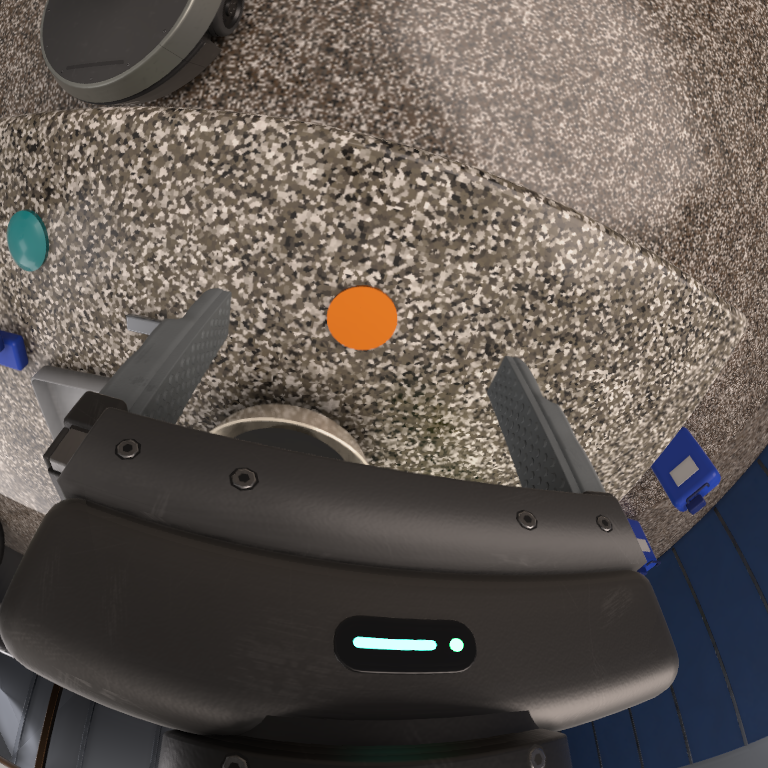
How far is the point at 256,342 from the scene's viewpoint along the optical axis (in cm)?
34.1

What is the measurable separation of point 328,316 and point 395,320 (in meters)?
0.057

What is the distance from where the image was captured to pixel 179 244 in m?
0.283

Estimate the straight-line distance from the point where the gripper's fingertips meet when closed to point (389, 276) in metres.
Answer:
0.173

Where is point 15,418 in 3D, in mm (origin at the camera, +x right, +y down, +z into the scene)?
(-546, 51, 393)

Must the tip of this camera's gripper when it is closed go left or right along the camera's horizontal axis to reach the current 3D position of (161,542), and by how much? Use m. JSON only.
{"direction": "left", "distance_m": 0.024}

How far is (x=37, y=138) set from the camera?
0.203 m

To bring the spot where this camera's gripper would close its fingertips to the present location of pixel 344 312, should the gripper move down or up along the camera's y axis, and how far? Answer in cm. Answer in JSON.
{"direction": "up", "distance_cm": 4.4}

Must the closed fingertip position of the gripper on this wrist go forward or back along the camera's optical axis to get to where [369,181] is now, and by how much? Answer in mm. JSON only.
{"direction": "forward", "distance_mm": 112}

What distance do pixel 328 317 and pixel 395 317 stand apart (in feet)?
0.186

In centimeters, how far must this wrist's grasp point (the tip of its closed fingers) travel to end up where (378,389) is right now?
22.4

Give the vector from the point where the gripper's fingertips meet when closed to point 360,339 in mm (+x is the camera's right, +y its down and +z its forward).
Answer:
(-14, -23, 186)

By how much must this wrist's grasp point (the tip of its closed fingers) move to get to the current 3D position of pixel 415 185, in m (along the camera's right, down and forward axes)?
(0.030, -0.133, 0.114)

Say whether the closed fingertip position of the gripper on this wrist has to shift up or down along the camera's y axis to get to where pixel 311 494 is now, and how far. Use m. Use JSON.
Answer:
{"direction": "down", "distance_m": 0.033}

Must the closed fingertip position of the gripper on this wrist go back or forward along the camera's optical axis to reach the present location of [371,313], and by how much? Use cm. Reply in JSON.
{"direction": "forward", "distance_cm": 17.2}

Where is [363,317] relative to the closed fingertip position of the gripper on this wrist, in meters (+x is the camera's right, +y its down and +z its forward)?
(-0.011, -0.040, 0.174)

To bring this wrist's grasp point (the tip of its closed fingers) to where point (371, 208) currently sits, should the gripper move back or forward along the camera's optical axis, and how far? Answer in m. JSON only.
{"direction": "forward", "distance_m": 0.124}

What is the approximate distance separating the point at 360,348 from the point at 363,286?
5.8 centimetres

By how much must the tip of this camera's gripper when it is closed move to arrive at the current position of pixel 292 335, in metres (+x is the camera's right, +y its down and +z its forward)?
(-0.075, -0.027, 0.187)

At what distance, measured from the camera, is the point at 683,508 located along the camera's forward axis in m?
1.375
